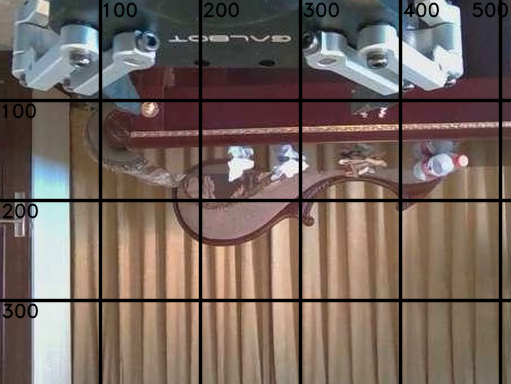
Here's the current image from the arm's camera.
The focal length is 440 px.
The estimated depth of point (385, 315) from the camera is 10 feet.
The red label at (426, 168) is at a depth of 4 feet.
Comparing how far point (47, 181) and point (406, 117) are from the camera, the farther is point (47, 181).
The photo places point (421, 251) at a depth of 10 feet.
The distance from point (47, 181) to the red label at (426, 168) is 7 feet.
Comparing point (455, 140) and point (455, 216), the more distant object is point (455, 216).
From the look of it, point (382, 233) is 10 feet from the camera.
